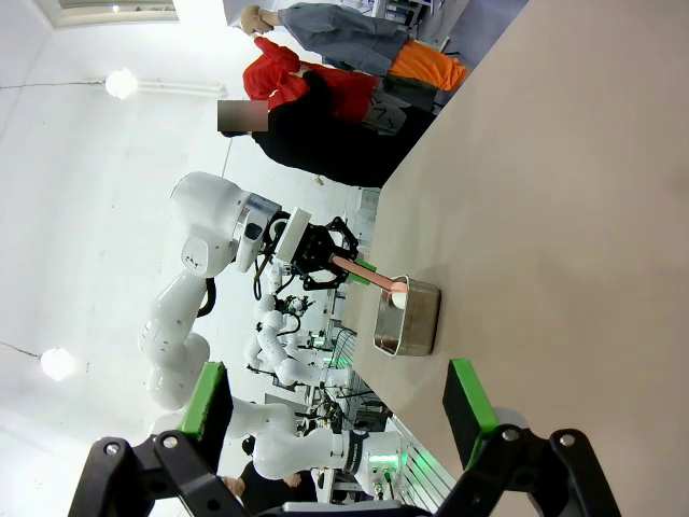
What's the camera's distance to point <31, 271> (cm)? about 349.8 cm
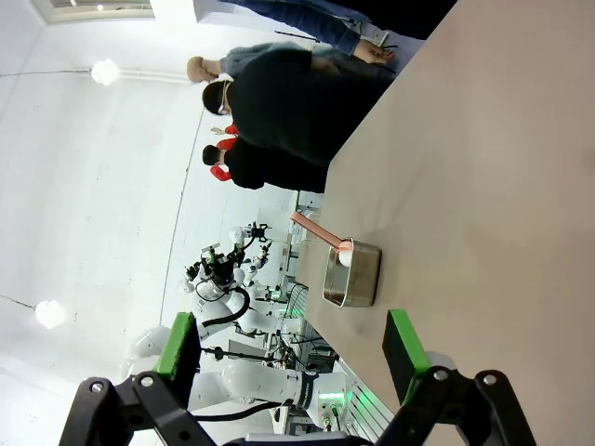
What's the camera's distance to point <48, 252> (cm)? about 367.3 cm
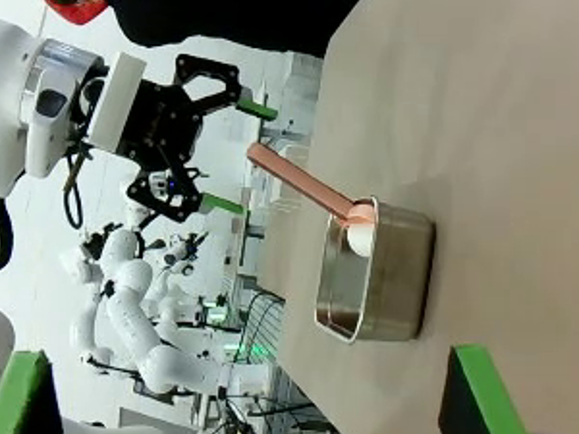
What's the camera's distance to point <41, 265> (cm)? about 434.6 cm
